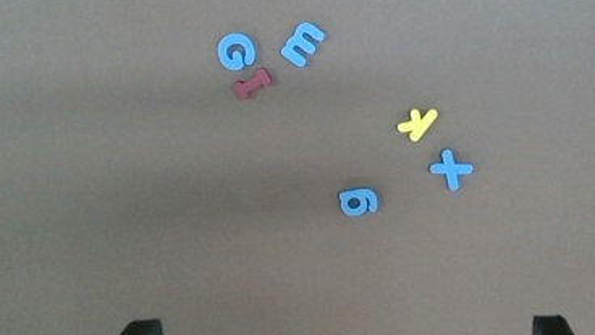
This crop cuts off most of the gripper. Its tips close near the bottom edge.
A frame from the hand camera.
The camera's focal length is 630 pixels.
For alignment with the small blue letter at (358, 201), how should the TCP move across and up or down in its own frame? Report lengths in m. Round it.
0.02 metres to the left; 0.08 metres down
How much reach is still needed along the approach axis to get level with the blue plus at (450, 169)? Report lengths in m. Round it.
roughly 0.39 metres
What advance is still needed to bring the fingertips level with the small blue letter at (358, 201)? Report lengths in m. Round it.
roughly 0.39 metres
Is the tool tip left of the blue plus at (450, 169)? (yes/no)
yes
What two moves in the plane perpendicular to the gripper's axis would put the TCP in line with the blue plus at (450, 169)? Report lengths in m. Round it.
0.07 metres to the right; 0.05 metres down
